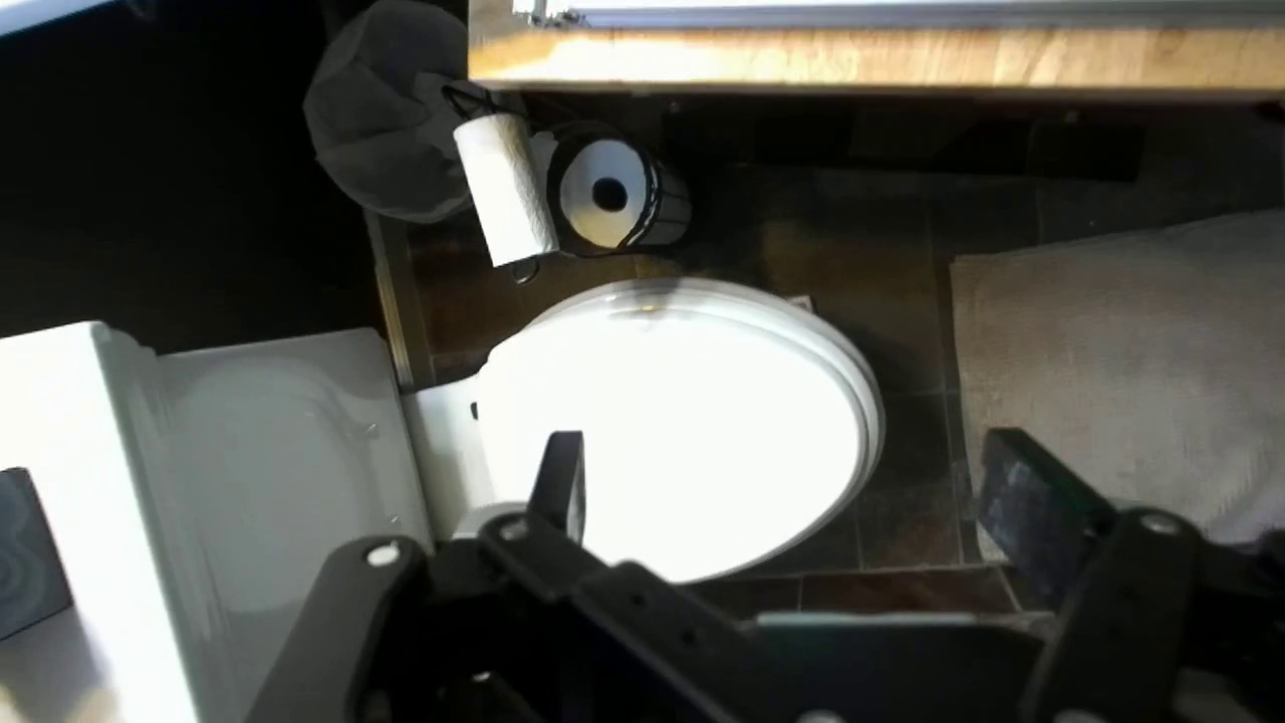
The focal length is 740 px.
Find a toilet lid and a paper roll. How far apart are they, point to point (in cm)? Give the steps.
Toilet lid: pixel (694, 420), depth ≈ 82.1 cm
Paper roll: pixel (508, 190), depth ≈ 60.4 cm
Difference across the image ≈ 26.4 cm
Depth difference = 82.1 − 60.4 = 21.7 cm
Distance = √(difference across the image² + depth difference²) = √(26.4² + 21.7²) = 34.2 cm
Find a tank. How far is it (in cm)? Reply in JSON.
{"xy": [271, 452], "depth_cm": 71.3}
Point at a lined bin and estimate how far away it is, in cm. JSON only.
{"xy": [380, 119], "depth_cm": 108.3}
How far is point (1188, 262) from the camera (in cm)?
100.6
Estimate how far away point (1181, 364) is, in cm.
102.6
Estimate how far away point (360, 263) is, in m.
1.175
